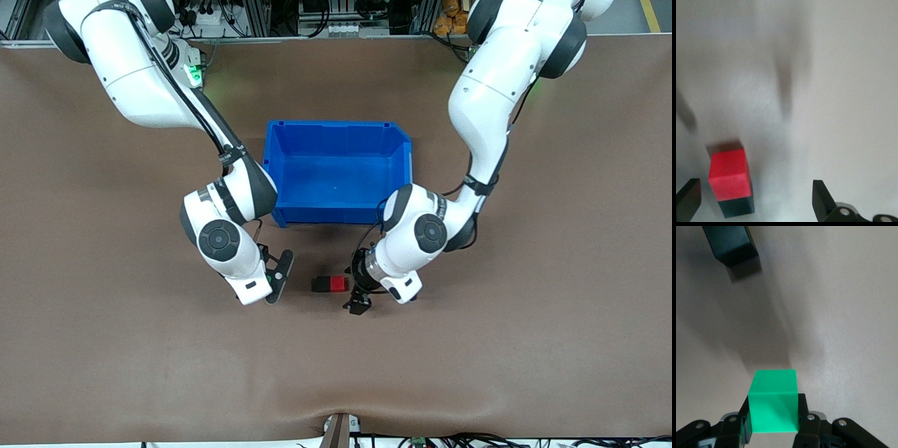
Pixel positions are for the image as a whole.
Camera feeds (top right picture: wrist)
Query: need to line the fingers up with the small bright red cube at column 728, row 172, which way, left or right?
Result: left
